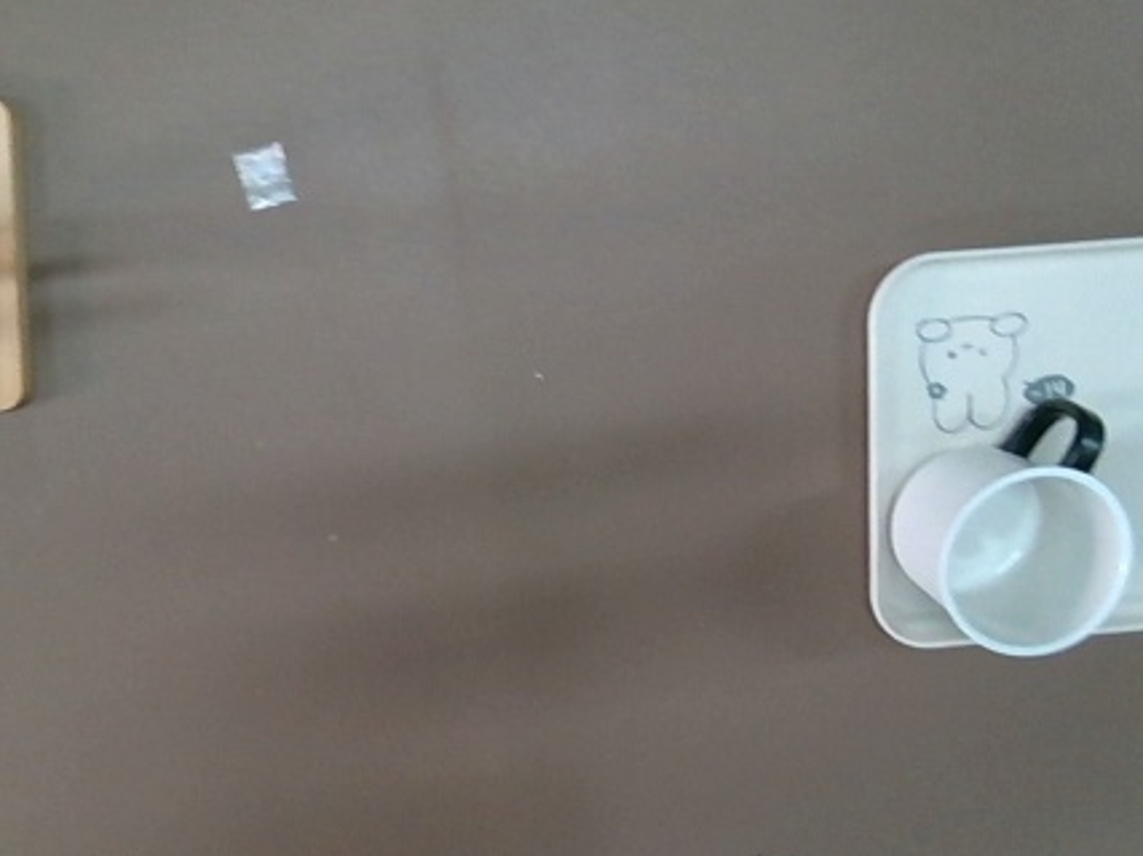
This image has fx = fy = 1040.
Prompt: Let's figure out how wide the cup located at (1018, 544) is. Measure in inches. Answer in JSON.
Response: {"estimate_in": 4.1}

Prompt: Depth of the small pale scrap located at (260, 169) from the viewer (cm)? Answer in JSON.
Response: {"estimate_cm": 53.5}

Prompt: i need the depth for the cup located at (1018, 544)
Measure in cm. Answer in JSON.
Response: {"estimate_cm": 58.5}

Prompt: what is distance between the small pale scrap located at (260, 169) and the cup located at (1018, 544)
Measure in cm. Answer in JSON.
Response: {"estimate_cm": 46.3}

